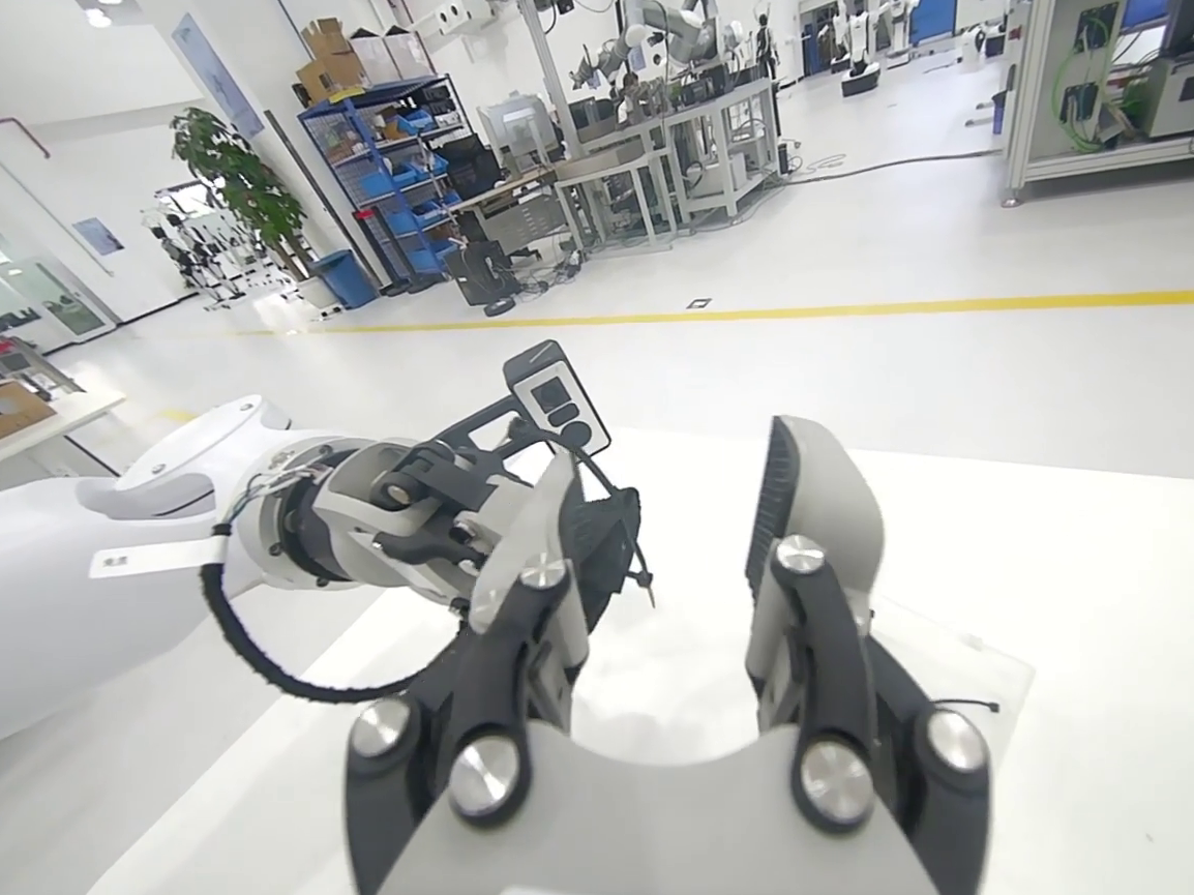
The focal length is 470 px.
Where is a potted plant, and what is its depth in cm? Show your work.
Position in the image: (213, 150)
Edge pixels: (230, 209), (271, 170)
Apparent size = √((271 − 230)² + (209 − 170)²) = 57 px
Actual size ≈ 51.6 cm
Depth = focal length × actual size / apparent size = 470 × 51.6 / 57 = 425.5 cm
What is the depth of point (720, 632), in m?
0.358
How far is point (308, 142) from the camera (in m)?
3.928
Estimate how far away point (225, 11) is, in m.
3.407
